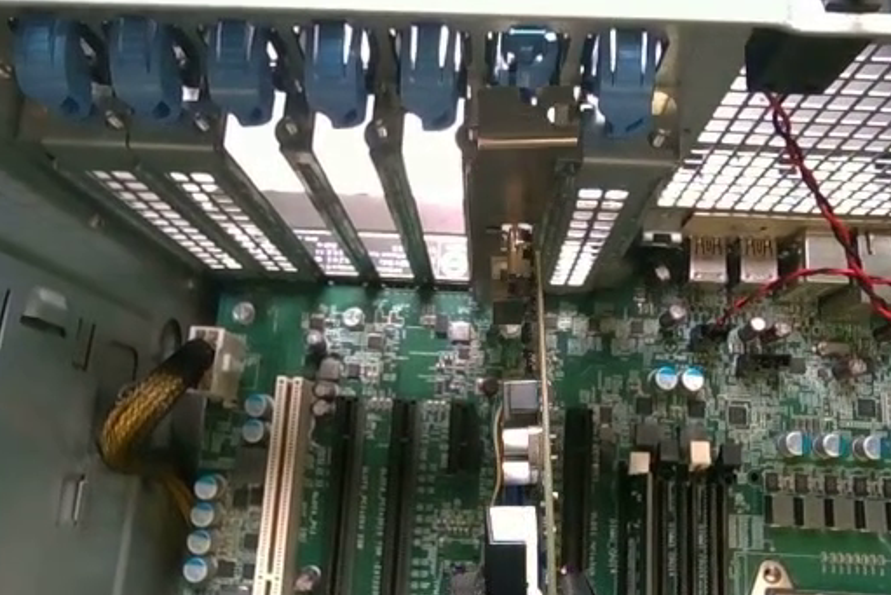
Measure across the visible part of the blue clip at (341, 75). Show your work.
Physical size ~ 1.1 cm
Edges: (307, 75), (363, 75)
Apparent size = 363 - 307 = 56 px
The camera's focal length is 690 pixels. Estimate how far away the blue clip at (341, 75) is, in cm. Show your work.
Distance from the camera = focal length * physical size / apparent size = 690 * 1.1 / 56 = 13.6 cm
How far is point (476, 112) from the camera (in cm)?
14.8
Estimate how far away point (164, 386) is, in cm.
18.6
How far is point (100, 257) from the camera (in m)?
0.194
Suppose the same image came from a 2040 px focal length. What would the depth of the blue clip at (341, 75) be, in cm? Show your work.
Distance from the camera = focal length * physical size / apparent size = 2040 * 1.1 / 56 = 40.1 cm
